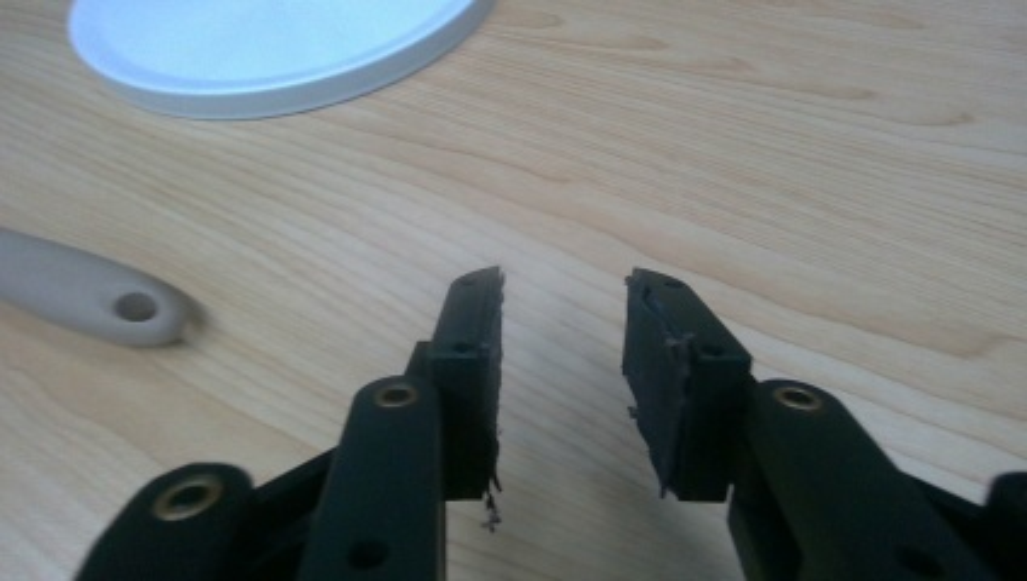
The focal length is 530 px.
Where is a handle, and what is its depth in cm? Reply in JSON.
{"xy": [73, 286], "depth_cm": 14.9}
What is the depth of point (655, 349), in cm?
8.7
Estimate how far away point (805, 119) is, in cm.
19.8
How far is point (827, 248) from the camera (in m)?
0.165
